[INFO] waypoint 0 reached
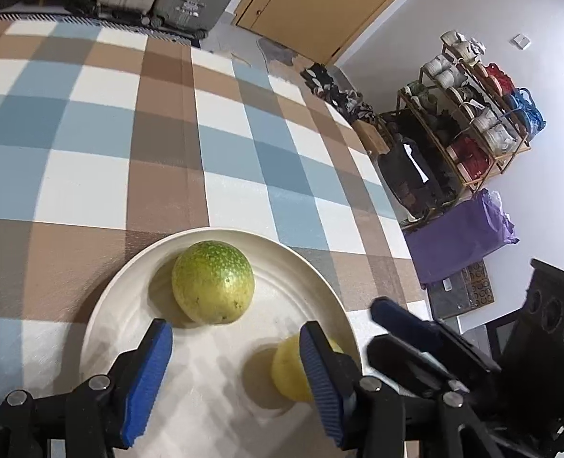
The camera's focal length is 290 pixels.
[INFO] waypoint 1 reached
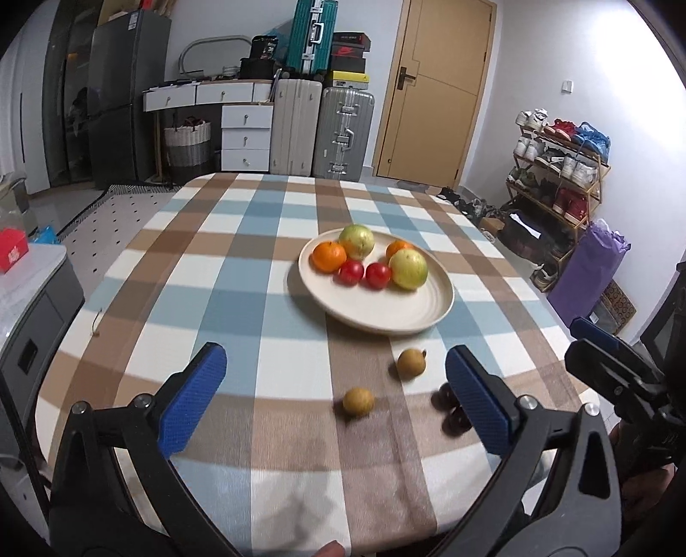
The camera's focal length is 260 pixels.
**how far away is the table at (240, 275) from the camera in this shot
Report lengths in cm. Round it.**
32

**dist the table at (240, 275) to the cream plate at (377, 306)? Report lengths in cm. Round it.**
17

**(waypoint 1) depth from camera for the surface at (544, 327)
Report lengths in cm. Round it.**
32

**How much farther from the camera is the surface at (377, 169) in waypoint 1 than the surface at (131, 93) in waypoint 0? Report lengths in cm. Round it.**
210

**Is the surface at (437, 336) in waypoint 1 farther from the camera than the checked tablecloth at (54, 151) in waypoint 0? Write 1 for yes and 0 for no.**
1

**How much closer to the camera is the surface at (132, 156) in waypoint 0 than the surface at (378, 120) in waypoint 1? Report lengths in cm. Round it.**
184

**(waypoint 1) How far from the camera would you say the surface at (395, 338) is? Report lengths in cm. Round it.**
27

